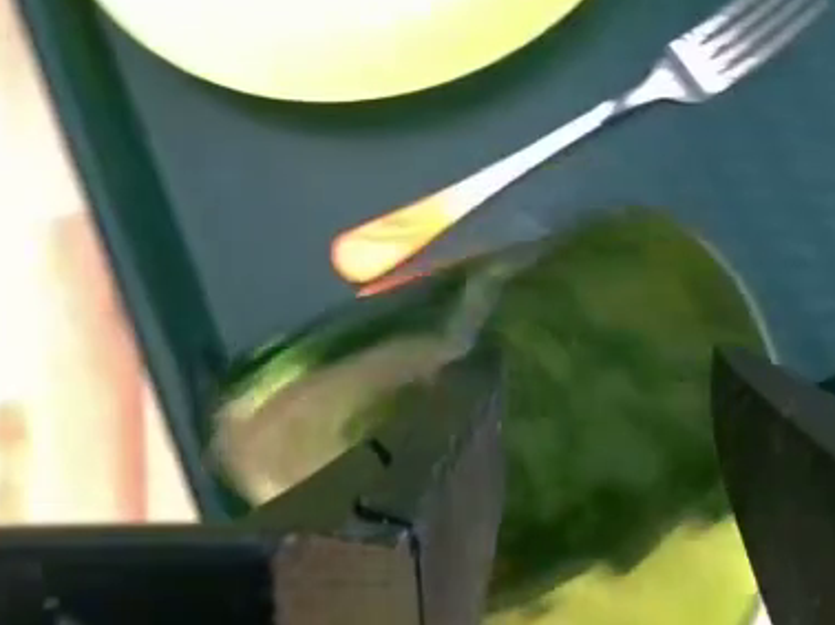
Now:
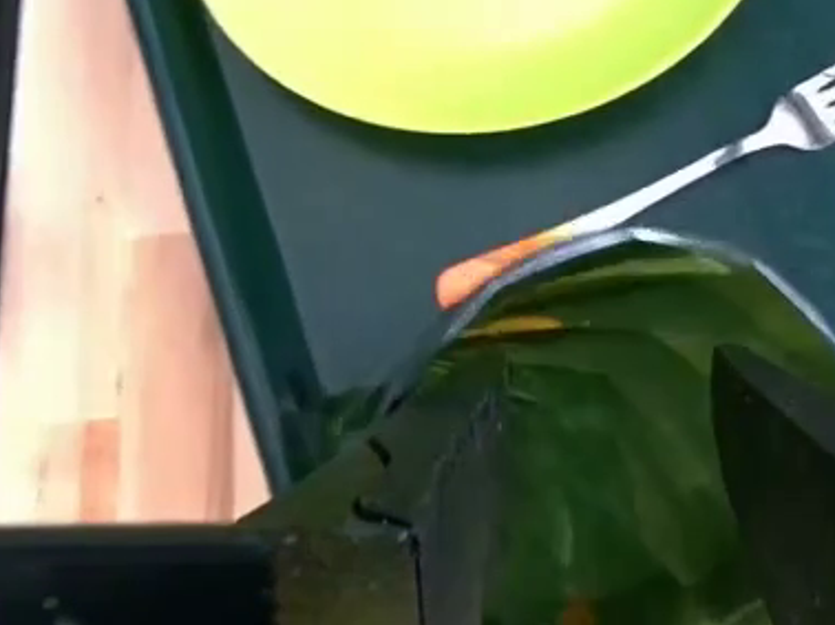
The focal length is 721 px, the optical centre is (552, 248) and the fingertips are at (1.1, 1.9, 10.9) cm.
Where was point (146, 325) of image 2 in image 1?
[49, 306]
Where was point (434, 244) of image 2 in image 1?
[330, 210]
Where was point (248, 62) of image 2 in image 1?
[140, 47]
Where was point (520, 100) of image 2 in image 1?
[413, 65]
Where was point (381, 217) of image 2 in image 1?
[278, 188]
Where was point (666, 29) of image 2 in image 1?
out of view
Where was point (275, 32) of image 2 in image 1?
[165, 14]
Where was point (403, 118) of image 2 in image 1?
[296, 90]
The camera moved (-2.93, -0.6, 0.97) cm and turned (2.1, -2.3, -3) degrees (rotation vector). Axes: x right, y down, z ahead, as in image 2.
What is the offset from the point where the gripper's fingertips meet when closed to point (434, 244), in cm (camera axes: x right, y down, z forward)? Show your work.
Same point in image 1: (330, 210)
Lens distortion: small
Corrected for the turn = (330, 210) rotated by (-2.1, 2.3, 3) degrees = (363, 226)
Disparity in x = 363 - 434 = -71 px
Pixels from centre = 363 - 552 = -189 px
Depth = (focal length * move right - pixels from centre * move ahead) / disparity = (721 * (-2.93) - (-189) * 0.97) / (-71) = (-2112.53 - (-183.33)) / (-71) = -1929.2 / (-71) = 27.2 cm
Right of the camera = (x - centre x) * depth / focal length = (434 - 552) * 27.2 / 721 = -4.5 cm
Down from the camera = (y - centre y) * depth / focal length = (244 - 248) * 27.2 / 721 = -0.2 cm
From the fingertips = (right, down, depth) - fingertips = (-4.5, -0.2, 27.2) - (1.1, 1.9, 10.9) = (-5.6, -2.1, 16.3) cm
Between the fingers? no
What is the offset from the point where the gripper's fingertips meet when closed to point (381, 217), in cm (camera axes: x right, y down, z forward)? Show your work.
Same point in image 1: (278, 188)
Lens distortion: small
Corrected for the turn = (278, 188) rotated by (-2.1, 2.3, 3) degrees = (314, 202)
Disparity in x = 314 - 381 = -67 px
Pixels from centre = 314 - 552 = -238 px
Depth = (focal length * move right - pixels from centre * move ahead) / disparity = (721 * (-2.93) - (-238) * 0.97) / (-67) = (-2112.53 - (-230.86)) / (-67) = -1881.67 / (-67) = 28.1 cm
Right of the camera = (x - centre x) * depth / focal length = (381 - 552) * 28.1 / 721 = -6.7 cm
Down from the camera = (y - centre y) * depth / focal length = (217 - 248) * 28.1 / 721 = -1.2 cm
From the fingertips = (right, down, depth) - fingertips = (-6.7, -1.2, 28.1) - (1.1, 1.9, 10.9) = (-7.8, -3.1, 17.2) cm
Between the fingers? no
